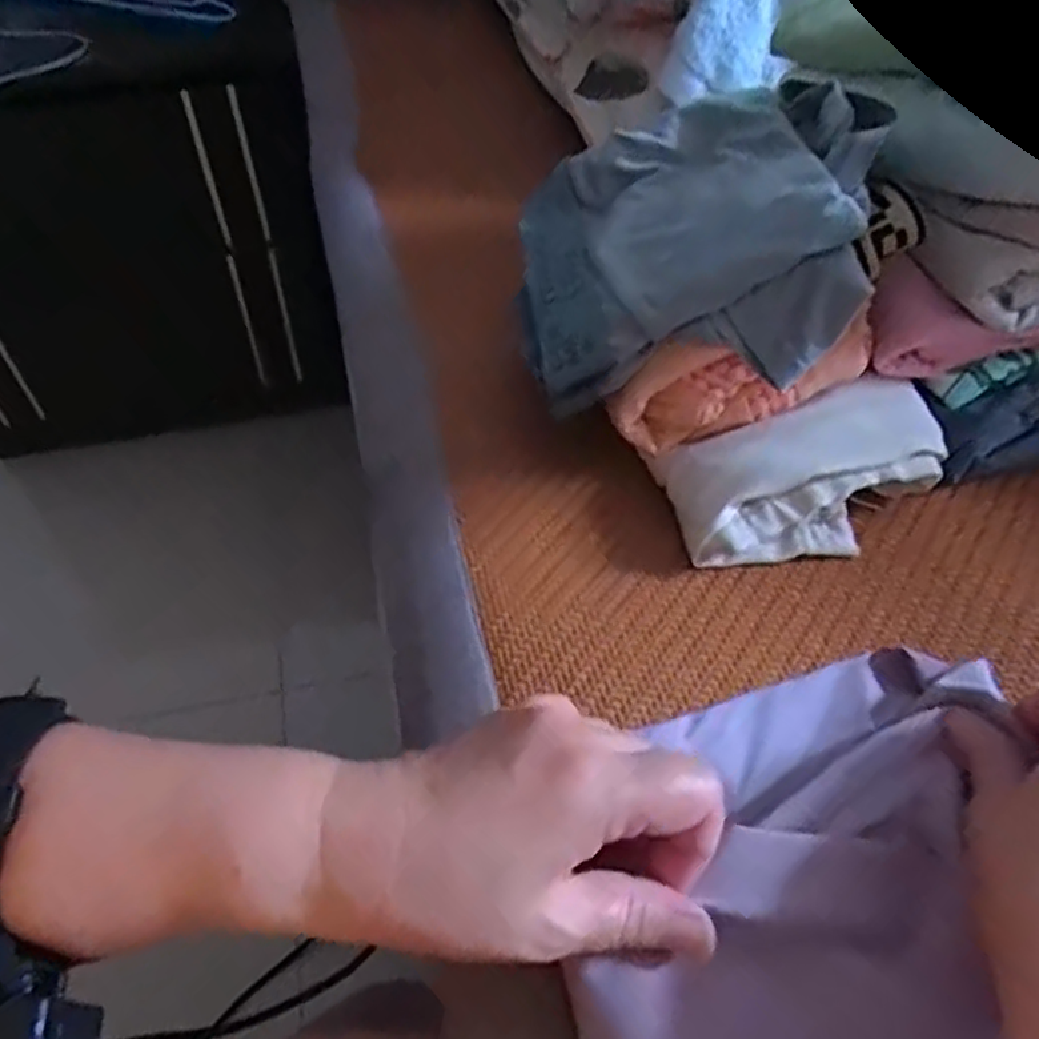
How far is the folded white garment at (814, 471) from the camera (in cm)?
39.3
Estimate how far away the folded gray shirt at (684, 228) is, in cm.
39.0
